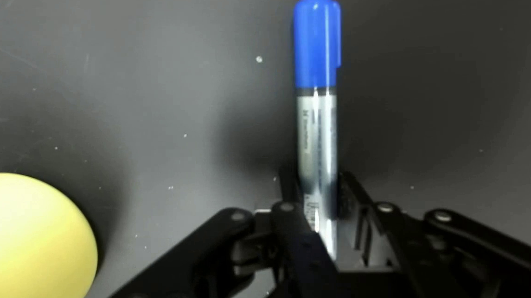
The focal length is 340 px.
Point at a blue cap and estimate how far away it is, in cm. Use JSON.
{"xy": [317, 10], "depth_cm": 13.6}
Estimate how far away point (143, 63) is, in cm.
16.0
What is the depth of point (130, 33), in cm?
15.6
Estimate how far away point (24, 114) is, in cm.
16.8
